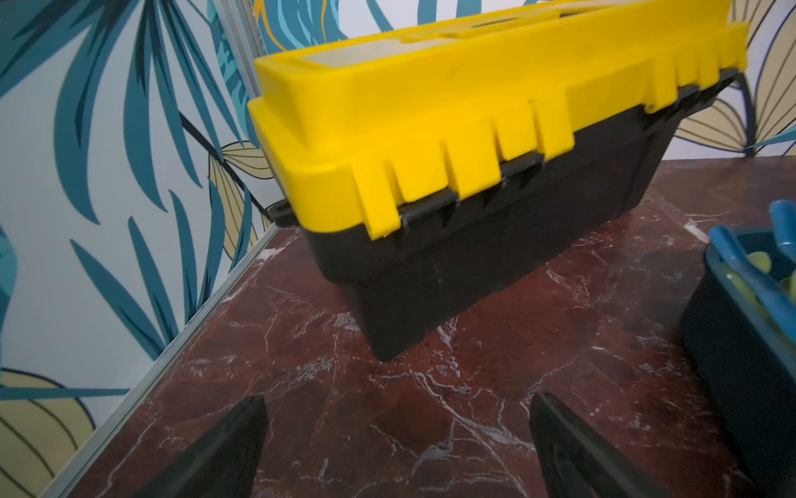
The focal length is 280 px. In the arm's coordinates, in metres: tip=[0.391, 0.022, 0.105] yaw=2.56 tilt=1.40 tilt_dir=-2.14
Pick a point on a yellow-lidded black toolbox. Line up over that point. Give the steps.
Yellow-lidded black toolbox: pixel (457, 142)
Where the gripper would land: (411, 495)
Gap right in the picture ≈ 0.030 m
Gap up in the picture ≈ 0.075 m
Picture right, in the arm's axes = (cos(yaw), sin(yaw)) = (cos(2.56), sin(2.56)) = (-0.836, 0.549)
Picture up, in the arm's axes = (-sin(yaw), cos(yaw)) = (-0.549, -0.836)
Move = gap right * picture right + gap up * picture up = 0.030 * (-0.836, 0.549) + 0.075 * (-0.549, -0.836) = (-0.066, -0.046) m
Goal = tip + move = (0.391, 0.022) + (-0.066, -0.046) = (0.325, -0.024) m
Distance to move = sqrt((-0.066)^2 + (-0.046)^2) = 0.080 m
Lined up before moving (within 0.02 m)? 0.080 >= 0.02, so no
